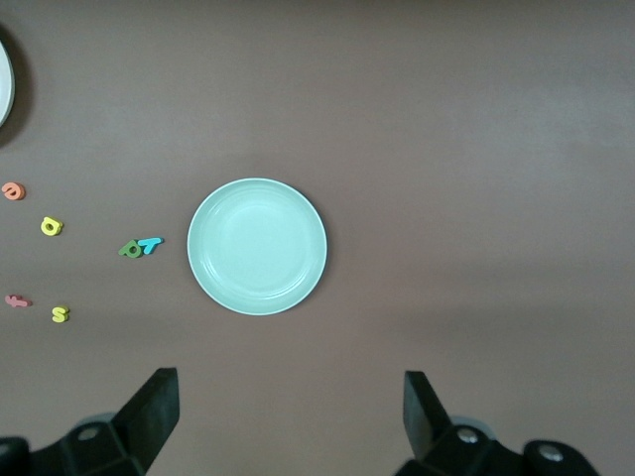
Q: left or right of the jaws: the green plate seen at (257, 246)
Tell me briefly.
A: left
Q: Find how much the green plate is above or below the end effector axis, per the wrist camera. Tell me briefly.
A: It's 0.3 centimeters up.
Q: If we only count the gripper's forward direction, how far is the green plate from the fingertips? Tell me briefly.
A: 40.5 centimeters ahead.
